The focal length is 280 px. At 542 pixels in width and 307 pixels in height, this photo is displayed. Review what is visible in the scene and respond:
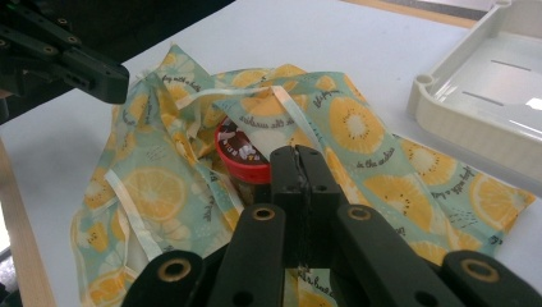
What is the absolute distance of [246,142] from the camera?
0.178 metres

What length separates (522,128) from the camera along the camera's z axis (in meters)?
0.238

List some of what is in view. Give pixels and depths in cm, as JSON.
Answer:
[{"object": "jar", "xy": [239, 156], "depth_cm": 17.4}, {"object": "cloth", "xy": [384, 134], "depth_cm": 20.0}]

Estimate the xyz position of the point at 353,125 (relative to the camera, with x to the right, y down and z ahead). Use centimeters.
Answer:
(5.8, -1.9, 19.3)

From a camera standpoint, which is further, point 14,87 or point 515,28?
point 515,28

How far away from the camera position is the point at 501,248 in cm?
18.3

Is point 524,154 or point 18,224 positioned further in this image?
point 18,224

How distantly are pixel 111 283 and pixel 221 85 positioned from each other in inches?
7.00

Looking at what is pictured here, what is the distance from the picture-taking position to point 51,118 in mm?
366

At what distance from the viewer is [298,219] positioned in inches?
3.13

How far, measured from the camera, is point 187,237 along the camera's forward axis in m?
0.198

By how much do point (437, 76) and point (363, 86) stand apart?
72 mm

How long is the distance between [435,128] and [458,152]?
27 millimetres

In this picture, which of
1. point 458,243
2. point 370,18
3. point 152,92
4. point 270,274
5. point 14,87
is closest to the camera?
point 270,274

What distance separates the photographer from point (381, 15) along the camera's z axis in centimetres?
39.7

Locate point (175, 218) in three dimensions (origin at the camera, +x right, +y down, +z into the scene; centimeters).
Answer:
(-7.1, 4.9, 20.8)

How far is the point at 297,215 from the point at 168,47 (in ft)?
1.458

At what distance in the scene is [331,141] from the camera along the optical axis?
192 mm
